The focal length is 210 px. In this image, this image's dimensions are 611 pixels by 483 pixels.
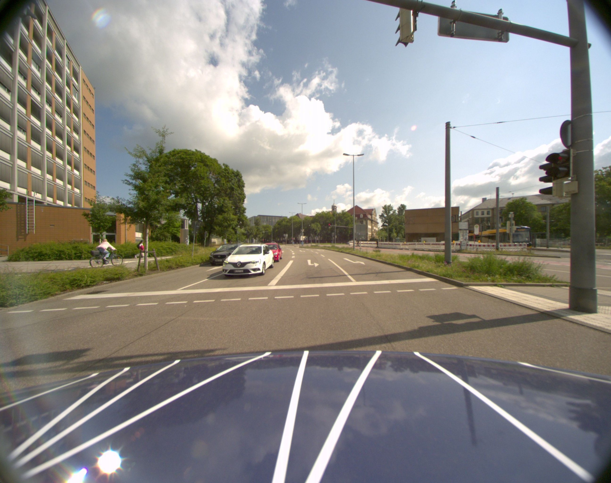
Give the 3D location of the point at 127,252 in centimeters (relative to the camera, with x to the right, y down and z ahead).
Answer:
(-1601, 81, 1919)

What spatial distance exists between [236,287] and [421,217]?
4226cm

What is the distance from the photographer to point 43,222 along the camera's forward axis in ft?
70.5

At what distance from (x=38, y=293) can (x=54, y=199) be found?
45.6 meters

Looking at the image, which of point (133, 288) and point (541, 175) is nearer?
point (541, 175)

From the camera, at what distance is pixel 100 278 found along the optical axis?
317 inches

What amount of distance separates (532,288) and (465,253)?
62.3ft

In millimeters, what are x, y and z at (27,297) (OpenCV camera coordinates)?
(-7576, 1456, 5823)

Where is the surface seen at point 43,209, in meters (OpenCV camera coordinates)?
(-26.34, -3.44, 21.45)

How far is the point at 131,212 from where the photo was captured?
10.3 m

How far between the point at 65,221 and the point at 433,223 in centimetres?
5253

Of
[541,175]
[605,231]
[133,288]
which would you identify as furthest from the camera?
[605,231]

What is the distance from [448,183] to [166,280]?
1408 centimetres

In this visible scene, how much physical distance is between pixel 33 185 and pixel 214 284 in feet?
137

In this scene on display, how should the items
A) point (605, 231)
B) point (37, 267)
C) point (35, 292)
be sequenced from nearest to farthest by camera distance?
point (35, 292) < point (37, 267) < point (605, 231)

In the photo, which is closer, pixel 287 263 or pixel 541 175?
pixel 541 175

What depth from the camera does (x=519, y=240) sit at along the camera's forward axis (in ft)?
92.4

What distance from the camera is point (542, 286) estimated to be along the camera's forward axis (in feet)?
22.8

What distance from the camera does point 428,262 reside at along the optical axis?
1227 cm

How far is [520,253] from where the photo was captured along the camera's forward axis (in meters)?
20.8

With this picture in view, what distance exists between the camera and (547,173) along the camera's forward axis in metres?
4.58

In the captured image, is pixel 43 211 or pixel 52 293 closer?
pixel 52 293

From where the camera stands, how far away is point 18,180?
26978mm
